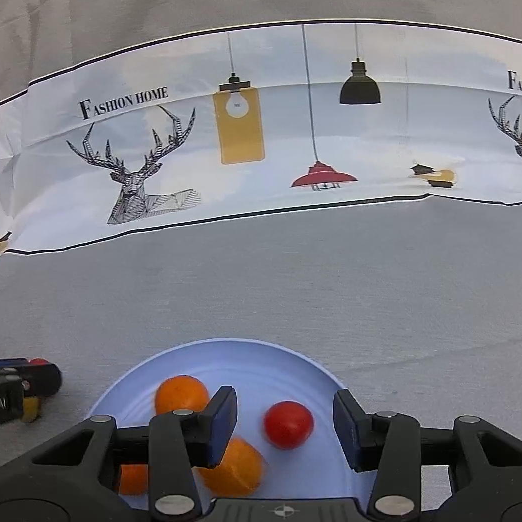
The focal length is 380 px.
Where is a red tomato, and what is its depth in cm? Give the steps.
Position in the image: (288, 424)
Opposite edges: (268, 410), (307, 439)
Span in the image = sqrt((307 - 268)**2 + (439 - 410)**2) = 49 px
Physical span ~ 3.2 cm
Depth = focal length * physical span / span in the image = 380 * 3.2 / 49 = 24.8 cm
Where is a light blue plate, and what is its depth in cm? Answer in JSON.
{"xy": [314, 369], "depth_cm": 25.3}
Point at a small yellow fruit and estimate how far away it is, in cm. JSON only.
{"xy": [31, 407], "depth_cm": 24.9}
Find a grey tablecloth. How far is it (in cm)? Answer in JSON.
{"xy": [339, 284], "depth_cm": 33.5}
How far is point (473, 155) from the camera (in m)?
0.485
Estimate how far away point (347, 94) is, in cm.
45.1
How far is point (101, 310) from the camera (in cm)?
33.3
